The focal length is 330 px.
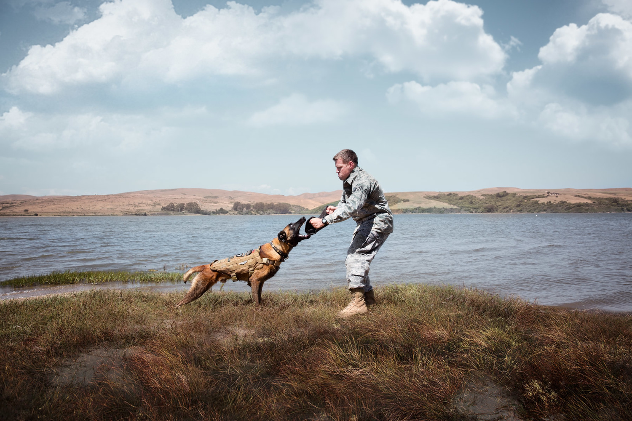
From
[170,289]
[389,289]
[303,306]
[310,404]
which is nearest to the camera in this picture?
[310,404]

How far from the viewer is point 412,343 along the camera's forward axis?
3.58 metres

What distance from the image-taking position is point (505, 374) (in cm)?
297

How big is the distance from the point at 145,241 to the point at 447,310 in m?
24.5

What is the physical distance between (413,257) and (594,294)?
7.82m

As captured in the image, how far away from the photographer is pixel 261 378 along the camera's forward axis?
2.97 meters

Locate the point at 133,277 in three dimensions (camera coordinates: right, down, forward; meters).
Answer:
(-5.99, 2.20, 10.78)

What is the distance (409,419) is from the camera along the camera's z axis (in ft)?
7.77

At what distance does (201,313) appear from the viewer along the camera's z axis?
16.0 ft

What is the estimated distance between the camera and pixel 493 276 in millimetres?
10867

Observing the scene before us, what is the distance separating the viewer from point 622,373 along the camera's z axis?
2.89 metres

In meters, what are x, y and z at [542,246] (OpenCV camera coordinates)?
(13.65, 2.14, 19.73)

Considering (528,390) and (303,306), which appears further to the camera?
(303,306)

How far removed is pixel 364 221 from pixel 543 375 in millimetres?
3042

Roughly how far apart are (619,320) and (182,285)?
10.2 meters

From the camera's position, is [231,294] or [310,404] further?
[231,294]

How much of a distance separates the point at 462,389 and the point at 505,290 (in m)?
7.33

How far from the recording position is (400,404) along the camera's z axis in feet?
8.27

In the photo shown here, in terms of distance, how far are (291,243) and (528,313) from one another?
398 centimetres

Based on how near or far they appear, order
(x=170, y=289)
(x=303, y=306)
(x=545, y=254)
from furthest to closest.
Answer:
(x=545, y=254)
(x=170, y=289)
(x=303, y=306)

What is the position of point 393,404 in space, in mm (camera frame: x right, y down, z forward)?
(597, 1497, 2531)

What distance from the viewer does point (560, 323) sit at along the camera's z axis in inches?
182
